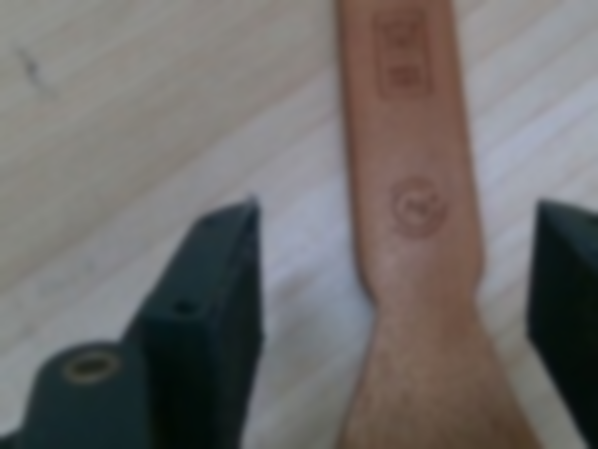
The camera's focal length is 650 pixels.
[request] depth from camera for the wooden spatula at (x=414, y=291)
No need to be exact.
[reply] 5 in
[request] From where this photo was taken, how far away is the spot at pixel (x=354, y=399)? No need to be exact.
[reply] 5 in
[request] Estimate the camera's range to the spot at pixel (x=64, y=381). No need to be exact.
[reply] 3 in
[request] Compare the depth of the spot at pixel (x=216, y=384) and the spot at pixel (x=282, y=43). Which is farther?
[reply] the spot at pixel (x=282, y=43)
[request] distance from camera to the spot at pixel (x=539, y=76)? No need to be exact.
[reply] 6 in
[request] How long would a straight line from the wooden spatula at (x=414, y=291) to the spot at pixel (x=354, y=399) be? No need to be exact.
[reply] 1 in
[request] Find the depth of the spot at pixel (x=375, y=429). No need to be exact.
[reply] 5 in
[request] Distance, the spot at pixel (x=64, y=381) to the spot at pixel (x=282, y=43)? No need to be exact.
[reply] 4 in
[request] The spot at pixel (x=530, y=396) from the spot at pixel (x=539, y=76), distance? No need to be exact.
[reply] 3 in
